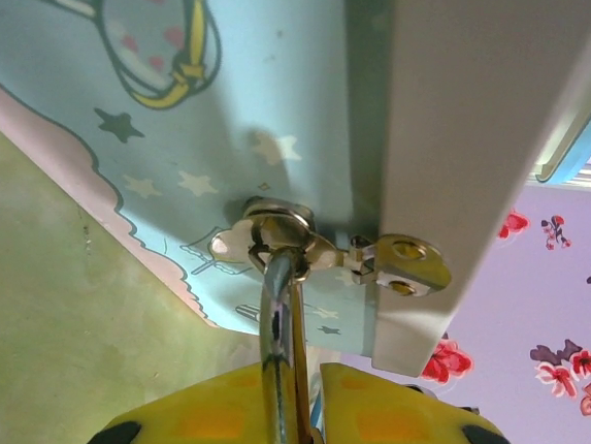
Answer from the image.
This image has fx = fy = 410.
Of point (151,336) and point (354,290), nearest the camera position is point (354,290).
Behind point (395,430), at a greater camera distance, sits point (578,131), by 0.198 m.
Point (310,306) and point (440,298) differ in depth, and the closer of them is point (440,298).
